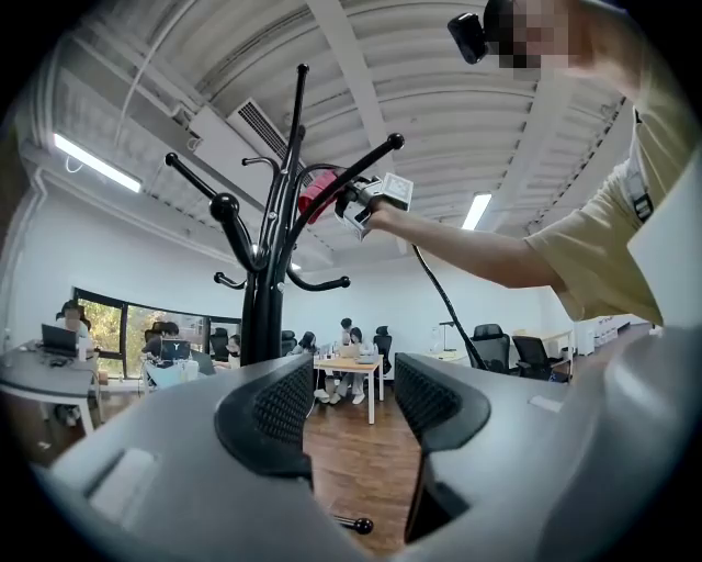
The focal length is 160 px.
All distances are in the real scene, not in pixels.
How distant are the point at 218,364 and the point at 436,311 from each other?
10.802ft

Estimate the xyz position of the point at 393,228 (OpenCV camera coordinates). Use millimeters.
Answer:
(77, -93, 307)

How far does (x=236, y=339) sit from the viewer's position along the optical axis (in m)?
1.395

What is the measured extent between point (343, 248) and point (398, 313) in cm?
183.7

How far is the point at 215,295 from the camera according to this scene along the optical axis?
267.5 centimetres

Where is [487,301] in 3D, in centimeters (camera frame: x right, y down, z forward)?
(242.8, 44.4, 249.5)

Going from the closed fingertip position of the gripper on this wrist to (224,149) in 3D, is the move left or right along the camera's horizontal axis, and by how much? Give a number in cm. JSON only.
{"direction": "left", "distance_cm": 109.2}

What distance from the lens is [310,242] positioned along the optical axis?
9.797 ft

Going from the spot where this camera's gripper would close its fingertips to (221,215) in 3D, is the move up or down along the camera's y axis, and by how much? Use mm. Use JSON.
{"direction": "up", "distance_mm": 94}

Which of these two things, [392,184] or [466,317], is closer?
[392,184]

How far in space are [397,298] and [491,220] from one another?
2135 millimetres

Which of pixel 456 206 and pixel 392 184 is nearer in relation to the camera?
pixel 392 184

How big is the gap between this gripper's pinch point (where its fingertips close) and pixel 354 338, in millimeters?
2753

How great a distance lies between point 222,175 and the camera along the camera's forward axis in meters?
1.204

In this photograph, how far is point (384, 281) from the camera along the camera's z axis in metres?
3.297

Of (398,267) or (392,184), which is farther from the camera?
(398,267)

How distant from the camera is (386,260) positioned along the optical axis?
3364 mm

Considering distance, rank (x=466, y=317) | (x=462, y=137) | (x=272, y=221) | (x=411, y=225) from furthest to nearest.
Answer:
(x=466, y=317) > (x=462, y=137) > (x=411, y=225) > (x=272, y=221)

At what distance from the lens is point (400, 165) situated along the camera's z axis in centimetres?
161.1

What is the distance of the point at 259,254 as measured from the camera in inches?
7.07

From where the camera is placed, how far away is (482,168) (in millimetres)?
1494

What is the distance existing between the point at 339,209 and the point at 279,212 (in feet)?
0.581

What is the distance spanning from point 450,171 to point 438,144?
1.485 ft

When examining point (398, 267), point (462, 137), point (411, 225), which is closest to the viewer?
point (411, 225)

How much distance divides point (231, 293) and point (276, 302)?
3782 millimetres

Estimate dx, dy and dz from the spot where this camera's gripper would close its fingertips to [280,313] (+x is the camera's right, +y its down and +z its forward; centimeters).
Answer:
(-9.5, -1.0, 7.5)

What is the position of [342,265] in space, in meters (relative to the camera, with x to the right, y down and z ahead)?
(-0.236, -0.267, 3.721)
